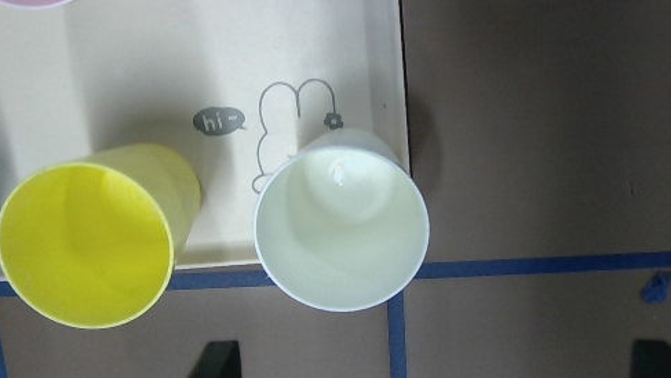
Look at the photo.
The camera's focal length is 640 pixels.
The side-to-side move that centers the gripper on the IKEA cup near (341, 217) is 0.043 meters left.
